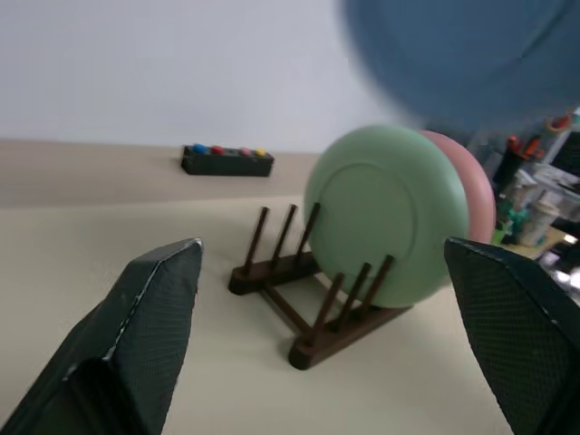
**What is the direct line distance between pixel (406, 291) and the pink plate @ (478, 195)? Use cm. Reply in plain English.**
The distance of pixel (406, 291) from the pink plate @ (478, 195) is about 10.7 cm.

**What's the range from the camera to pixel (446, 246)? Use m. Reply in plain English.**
The distance between the lens and pixel (446, 246) is 0.104 m.

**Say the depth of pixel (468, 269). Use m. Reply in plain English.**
Pixel (468, 269) has a depth from the camera of 0.090 m.

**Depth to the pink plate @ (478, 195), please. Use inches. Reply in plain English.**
In this image, the depth of the pink plate @ (478, 195) is roughly 12.5 in.

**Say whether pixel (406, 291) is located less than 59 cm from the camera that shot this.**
Yes.

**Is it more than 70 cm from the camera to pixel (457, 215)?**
No.

